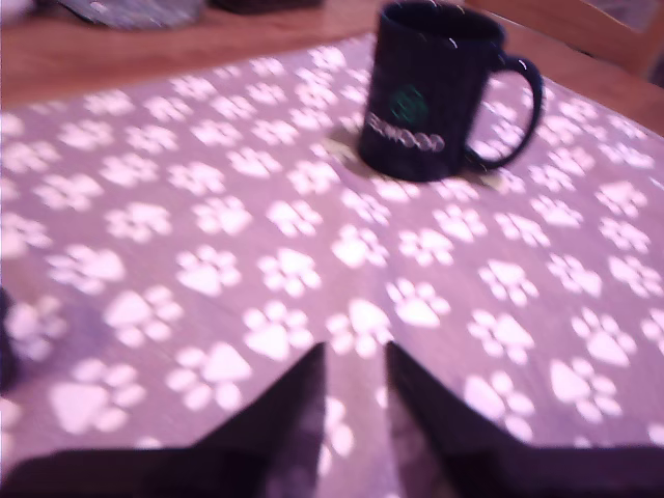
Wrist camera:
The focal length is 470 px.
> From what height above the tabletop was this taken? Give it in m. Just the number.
0.173
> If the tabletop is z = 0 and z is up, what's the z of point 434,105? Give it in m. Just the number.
0.054
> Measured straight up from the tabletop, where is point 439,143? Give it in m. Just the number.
0.029
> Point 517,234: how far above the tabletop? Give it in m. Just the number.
0.000
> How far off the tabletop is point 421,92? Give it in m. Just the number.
0.061
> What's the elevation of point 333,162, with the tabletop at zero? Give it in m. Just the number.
0.000
